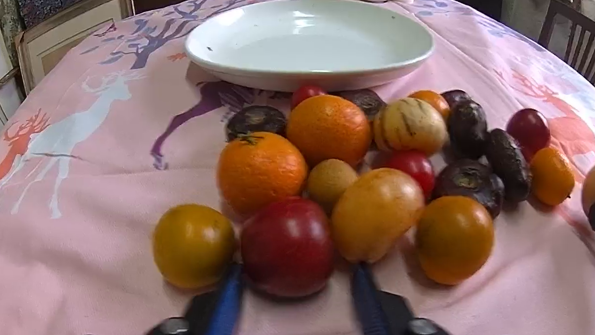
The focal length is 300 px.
Operator: The red fruit at [287, 245] is where the empty white oval plate at [309, 45] needs to go. Does it have to move closer to the camera or farther from the camera?
Robot: Closer
Operator: Compared to the striped pale fruit at [409, 125], is the empty white oval plate at [309, 45] down or up on screen?
Robot: Up
Operator: With the striped pale fruit at [409, 125] as the goal, is the required motion of the red fruit at [287, 245] to the left or to the right in the image?
Robot: Right
Operator: In the frame, is the empty white oval plate at [309, 45] to the right or to the left of the striped pale fruit at [409, 125]?
Robot: Left
Operator: To drag the red fruit at [287, 245] across to the empty white oval plate at [309, 45], does it go up or down in the image?
Robot: Up
Operator: Against the striped pale fruit at [409, 125], is the empty white oval plate at [309, 45] nearer to or farther from the camera? Reply closer or farther.
Robot: Farther
Operator: Is the red fruit at [287, 245] too wide to fit between the fingers when they open to 0.64 inches?
Robot: Yes
